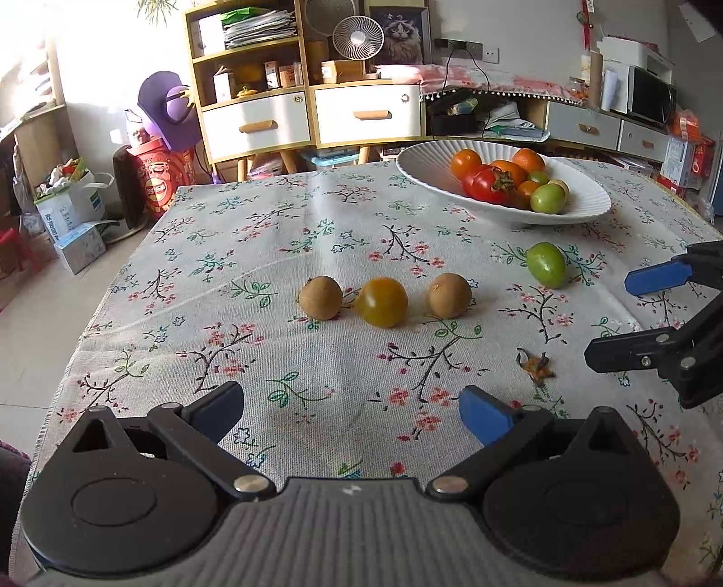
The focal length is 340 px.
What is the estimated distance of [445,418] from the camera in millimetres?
142

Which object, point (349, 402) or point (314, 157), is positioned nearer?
point (349, 402)

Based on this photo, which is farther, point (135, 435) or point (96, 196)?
point (96, 196)

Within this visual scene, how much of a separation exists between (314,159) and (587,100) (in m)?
1.228

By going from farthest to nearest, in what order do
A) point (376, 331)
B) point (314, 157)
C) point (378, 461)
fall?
point (314, 157)
point (376, 331)
point (378, 461)

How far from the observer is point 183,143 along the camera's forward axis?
1.001 meters

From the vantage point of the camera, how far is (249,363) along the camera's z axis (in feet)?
0.570

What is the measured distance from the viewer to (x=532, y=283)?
20.7 centimetres

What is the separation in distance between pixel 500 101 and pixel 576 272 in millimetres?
1193

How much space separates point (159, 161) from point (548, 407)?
1.313 metres

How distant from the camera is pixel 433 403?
0.490 ft

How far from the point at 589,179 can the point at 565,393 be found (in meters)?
0.254

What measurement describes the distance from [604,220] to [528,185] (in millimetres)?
103

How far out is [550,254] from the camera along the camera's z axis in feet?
0.636

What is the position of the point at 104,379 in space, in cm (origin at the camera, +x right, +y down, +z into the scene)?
(-15.4, 4.4, 16.6)

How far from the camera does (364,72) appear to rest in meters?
0.997

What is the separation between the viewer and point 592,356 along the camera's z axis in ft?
0.467

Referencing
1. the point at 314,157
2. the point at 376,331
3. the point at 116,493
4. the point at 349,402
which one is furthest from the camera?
the point at 314,157

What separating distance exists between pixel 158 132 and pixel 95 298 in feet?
2.026

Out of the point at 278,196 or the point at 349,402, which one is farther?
the point at 278,196

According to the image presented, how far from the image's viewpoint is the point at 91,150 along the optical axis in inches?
42.71

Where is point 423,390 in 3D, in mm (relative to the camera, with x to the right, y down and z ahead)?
(35, 39, 155)

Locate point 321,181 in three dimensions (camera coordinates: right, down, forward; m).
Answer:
(-0.033, -0.142, 0.355)
